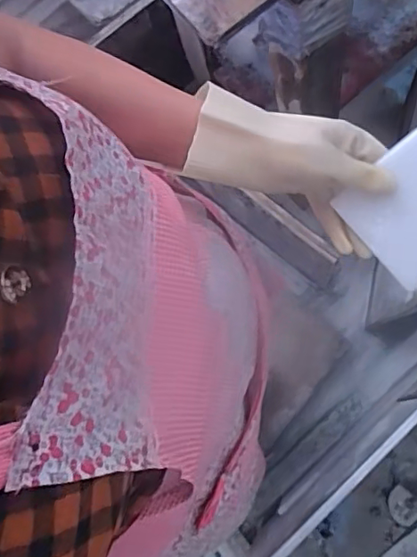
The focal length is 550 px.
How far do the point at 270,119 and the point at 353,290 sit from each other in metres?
0.903

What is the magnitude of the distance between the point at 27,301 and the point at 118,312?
0.128 ft

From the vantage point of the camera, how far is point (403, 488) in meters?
1.140

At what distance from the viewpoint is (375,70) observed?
0.984m

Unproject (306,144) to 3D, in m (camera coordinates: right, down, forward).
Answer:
(0.073, -0.101, 0.392)

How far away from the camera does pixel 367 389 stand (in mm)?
1028

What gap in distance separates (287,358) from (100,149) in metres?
1.005

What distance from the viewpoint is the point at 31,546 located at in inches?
8.28

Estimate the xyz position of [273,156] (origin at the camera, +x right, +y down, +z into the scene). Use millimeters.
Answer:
(49, -92, 394)

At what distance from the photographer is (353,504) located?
1188mm

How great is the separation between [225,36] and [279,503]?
73.0cm

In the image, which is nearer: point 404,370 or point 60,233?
point 60,233

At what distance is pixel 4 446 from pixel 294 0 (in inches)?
20.16

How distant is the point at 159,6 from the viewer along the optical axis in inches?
37.39

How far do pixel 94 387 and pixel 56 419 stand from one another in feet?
0.063

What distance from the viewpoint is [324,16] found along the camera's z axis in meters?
0.601

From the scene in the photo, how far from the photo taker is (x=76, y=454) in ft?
0.727

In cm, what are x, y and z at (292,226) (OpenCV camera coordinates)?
(13.6, -8.8, 86.1)

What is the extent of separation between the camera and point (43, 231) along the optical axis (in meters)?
0.231
